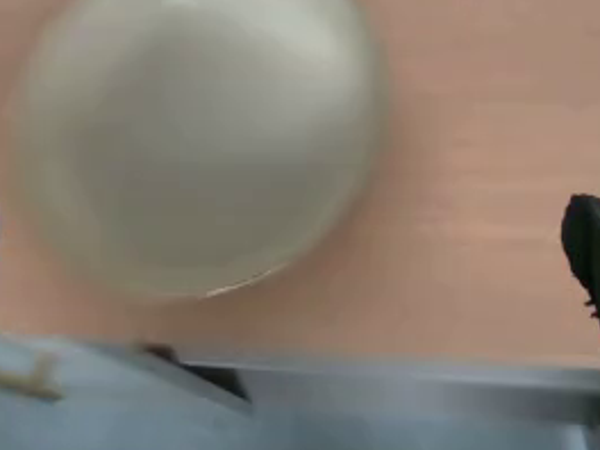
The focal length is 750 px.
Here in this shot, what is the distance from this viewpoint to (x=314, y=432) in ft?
3.202

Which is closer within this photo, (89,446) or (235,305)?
(235,305)

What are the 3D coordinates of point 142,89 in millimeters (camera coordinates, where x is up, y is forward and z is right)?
(53, 285, -62)

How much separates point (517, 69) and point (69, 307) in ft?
0.574

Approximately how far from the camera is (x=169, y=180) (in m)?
0.267

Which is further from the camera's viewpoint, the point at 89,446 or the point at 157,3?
the point at 89,446

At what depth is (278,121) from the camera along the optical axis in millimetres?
268

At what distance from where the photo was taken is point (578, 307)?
227 millimetres

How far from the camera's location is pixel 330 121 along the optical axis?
26.5cm

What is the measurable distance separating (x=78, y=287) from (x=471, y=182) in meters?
0.139

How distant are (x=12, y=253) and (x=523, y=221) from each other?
17.9 centimetres

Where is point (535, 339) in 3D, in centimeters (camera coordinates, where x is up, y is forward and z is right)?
(-3.4, 22.7, 6.9)

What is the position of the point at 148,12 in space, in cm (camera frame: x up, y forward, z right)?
(8.6, 29.7, -6.2)

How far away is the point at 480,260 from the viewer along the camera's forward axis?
237 mm

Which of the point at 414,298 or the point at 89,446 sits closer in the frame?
the point at 414,298

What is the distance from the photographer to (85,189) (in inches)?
10.72

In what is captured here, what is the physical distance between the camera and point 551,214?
23.9 centimetres

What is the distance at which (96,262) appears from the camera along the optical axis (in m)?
0.256

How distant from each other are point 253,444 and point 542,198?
811 millimetres

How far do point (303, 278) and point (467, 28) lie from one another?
10.7 cm

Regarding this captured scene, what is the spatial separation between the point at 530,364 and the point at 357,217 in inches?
2.75
